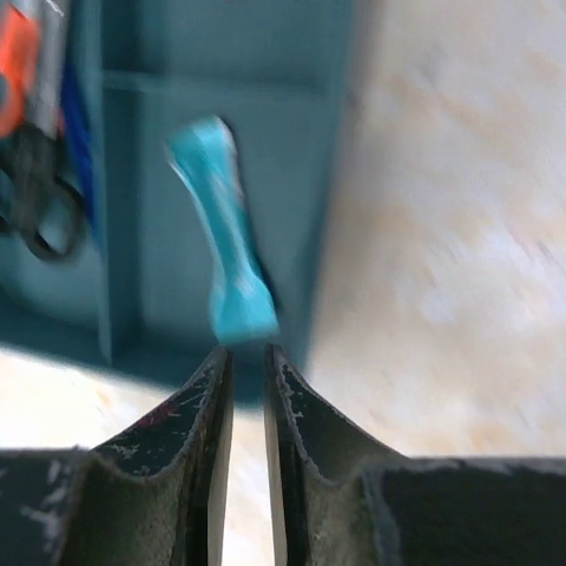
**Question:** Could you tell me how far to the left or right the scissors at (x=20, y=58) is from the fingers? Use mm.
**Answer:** 85 mm to the left

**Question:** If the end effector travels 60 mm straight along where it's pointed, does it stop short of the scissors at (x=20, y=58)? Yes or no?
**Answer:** Yes

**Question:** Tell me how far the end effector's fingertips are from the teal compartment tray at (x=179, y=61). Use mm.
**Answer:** 103 mm

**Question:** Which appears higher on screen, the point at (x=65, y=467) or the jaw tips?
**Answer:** The jaw tips

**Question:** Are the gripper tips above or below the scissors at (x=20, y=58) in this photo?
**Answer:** Below

